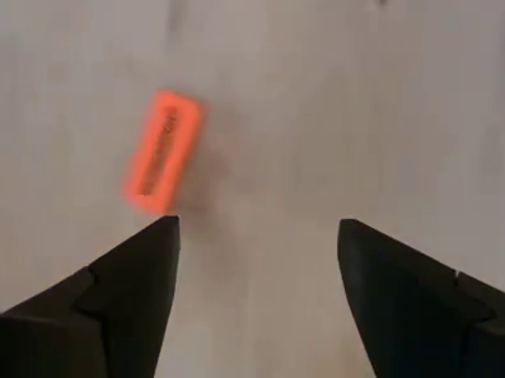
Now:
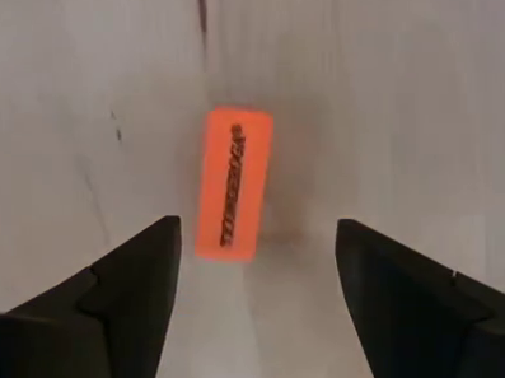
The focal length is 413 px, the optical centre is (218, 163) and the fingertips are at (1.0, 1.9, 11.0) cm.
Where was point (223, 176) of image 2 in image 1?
[153, 143]
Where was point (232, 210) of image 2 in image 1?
[156, 169]
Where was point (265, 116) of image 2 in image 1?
[194, 105]
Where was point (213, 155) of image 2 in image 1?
[150, 125]
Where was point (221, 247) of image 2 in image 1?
[142, 195]
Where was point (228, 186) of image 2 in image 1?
[155, 150]
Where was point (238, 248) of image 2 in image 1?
[155, 200]
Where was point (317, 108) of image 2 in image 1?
[240, 112]
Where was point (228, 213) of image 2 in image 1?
[152, 170]
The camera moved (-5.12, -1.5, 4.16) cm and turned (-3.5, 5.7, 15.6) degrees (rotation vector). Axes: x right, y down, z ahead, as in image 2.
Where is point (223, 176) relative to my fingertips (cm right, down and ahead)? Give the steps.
In image 1: (153, 143)
Lens distortion: small
With the camera's turn undone = (153, 143) rotated by (3.5, -5.7, -15.6) degrees = (104, 142)
Disparity in x = 104 - 223 = -119 px
Pixels from centre = 104 - 218 = -114 px
Depth = (focal length * move right - pixels from centre * move ahead) / disparity = (413 * (-5.12) - (-114) * 4.16) / (-119) = (-2114.56 - (-474.24)) / (-119) = -1640.32 / (-119) = 13.8 cm
Right of the camera = (x - centre x) * depth / focal length = (223 - 218) * 13.8 / 413 = 0.2 cm
Down from the camera = (y - centre y) * depth / focal length = (176 - 163) * 13.8 / 413 = 0.4 cm
Offset = (right, down, depth) - fingertips = (0.2, 0.4, 13.8) - (1.0, 1.9, 11.0) = (-0.8, -1.5, 2.8) cm
Between the fingers? no
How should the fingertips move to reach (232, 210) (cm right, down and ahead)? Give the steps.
In image 1: (156, 169)
Lens distortion: small
With the camera's turn undone = (156, 169) rotated by (3.5, -5.7, -15.6) degrees = (114, 166)
Disparity in x = 114 - 232 = -118 px
Pixels from centre = 114 - 218 = -104 px
Depth = (focal length * move right - pixels from centre * move ahead) / disparity = (413 * (-5.12) - (-104) * 4.16) / (-118) = (-2114.56 - (-432.64)) / (-118) = -1681.92 / (-118) = 14.3 cm
Right of the camera = (x - centre x) * depth / focal length = (232 - 218) * 14.3 / 413 = 0.5 cm
Down from the camera = (y - centre y) * depth / focal length = (210 - 163) * 14.3 / 413 = 1.6 cm
Offset = (right, down, depth) - fingertips = (0.5, 1.6, 14.3) - (1.0, 1.9, 11.0) = (-0.5, -0.3, 3.3) cm
Between the fingers? no
